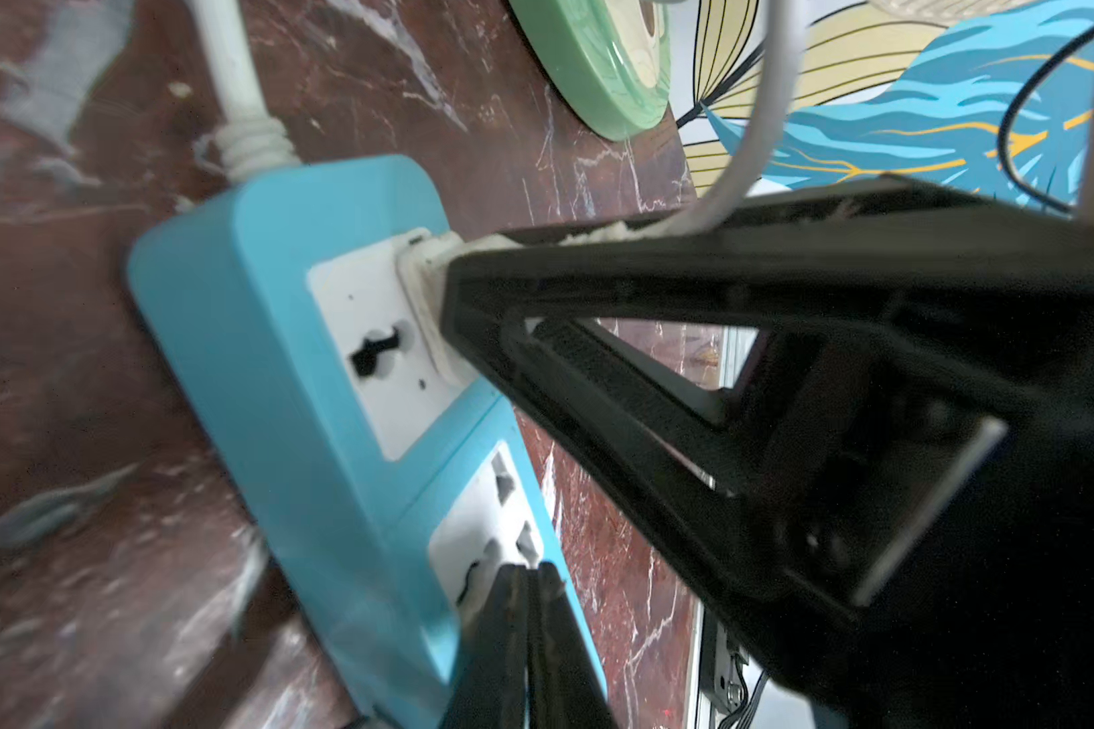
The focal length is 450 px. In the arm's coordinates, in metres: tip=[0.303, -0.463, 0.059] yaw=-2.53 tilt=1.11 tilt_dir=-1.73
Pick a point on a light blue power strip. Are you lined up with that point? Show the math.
Light blue power strip: at (349, 509)
Where the gripper would land if it went straight down: (524, 581)
Error right in the image ≈ -0.038 m
Error up in the image ≈ 0.017 m
Image right, in the arm's axes = (cos(yaw), sin(yaw)) = (cos(-2.53), sin(-2.53)) = (-0.819, -0.574)
Image up, in the arm's axes = (-sin(yaw), cos(yaw)) = (0.574, -0.819)
Move = error right × image right + error up × image up = -0.038 × (-0.819, -0.574) + 0.017 × (0.574, -0.819) = (0.041, 0.008) m
Target = tip + move = (0.303, -0.463) + (0.041, 0.008) = (0.344, -0.455) m
Length of the move = √(0.041² + 0.008²) = 0.042 m
Lined up (within 0.02 m)? 0.042 ≥ 0.02, so no
